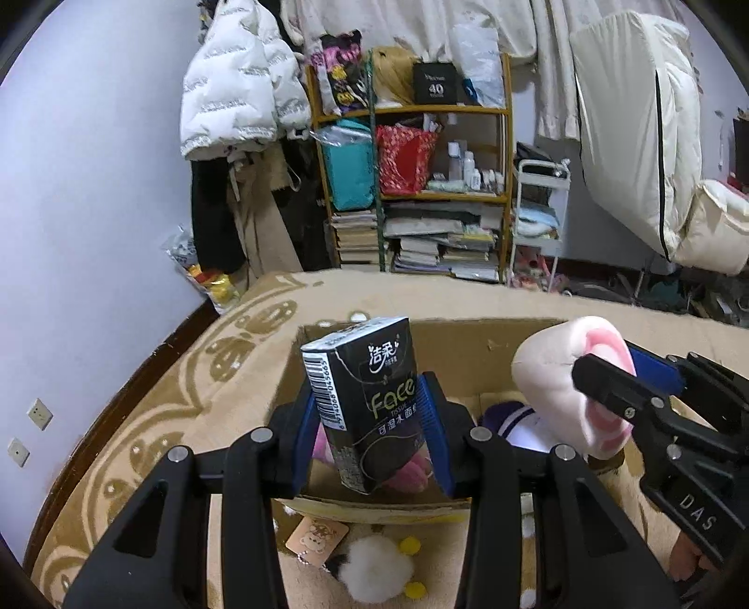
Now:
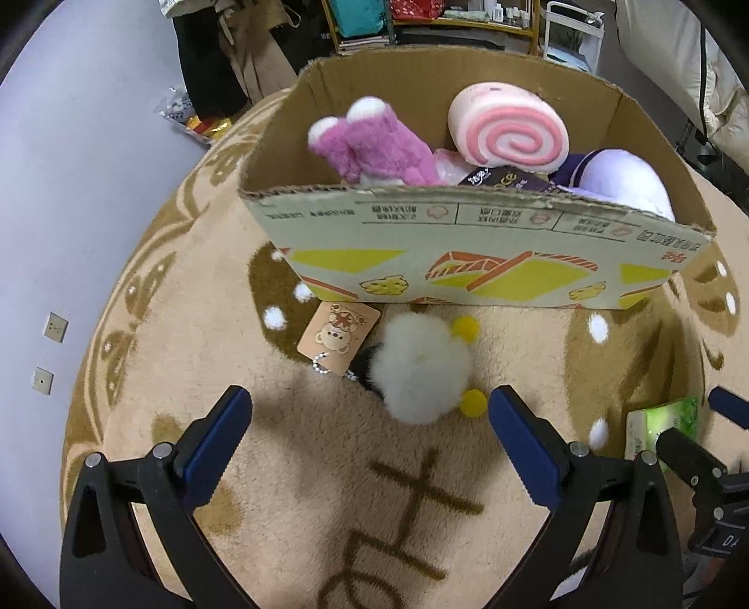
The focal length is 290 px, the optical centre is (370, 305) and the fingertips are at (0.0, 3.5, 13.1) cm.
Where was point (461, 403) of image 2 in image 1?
[405, 590]
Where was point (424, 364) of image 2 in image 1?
[377, 571]
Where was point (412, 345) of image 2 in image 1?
[366, 561]
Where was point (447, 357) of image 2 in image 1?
[394, 567]
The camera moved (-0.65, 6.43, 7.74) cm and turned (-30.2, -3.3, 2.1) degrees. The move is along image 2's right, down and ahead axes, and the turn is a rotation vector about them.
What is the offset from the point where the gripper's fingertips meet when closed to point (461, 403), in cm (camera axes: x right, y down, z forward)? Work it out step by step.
In image 1: (405, 590)
Lens distortion: too large to triangulate
Depth by eye ≈ 15.0 cm
Right of the camera ≈ 5.1 cm
Down from the camera ≈ 5.4 cm
From the fingertips = (right, down, depth) − fingertips = (5.1, 5.4, 15.0) − (0.0, 3.5, 13.1) = (5.1, 1.9, 1.9) cm
Would the fingertips close on that exact spot? no
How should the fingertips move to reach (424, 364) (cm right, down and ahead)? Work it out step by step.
In image 1: (377, 571)
Lens distortion: significant, but it mostly cancels in the depth
Corrected for the turn = (377, 571) rotated by (30.2, 3.3, -2.1) degrees = (395, 368)
Disparity in x = 395 − 424 = -29 px
Pixels from centre = 395 − 370 = 25 px
Depth = (focal length × move right − pixels from centre × move ahead) ÷ disparity = (290 × (-0.65) − 25 × 7.74) ÷ (-29) = (-188.5 − 193.5) ÷ (-29) = -382 ÷ (-29) = 13.2 cm
Right of the camera = (x − centre x) × depth ÷ focal length = (424 − 370) × 13.2 ÷ 290 = 2.5 cm
Down from the camera = (y − centre y) × depth ÷ focal length = (364 − 305) × 13.2 ÷ 290 = 2.7 cm
From the fingertips = (right, down, depth) − fingertips = (2.5, 2.7, 13.2) − (0.0, 3.5, 13.1) = (2.5, -0.8, 0.1) cm
Would the fingertips close on that exact spot? maybe
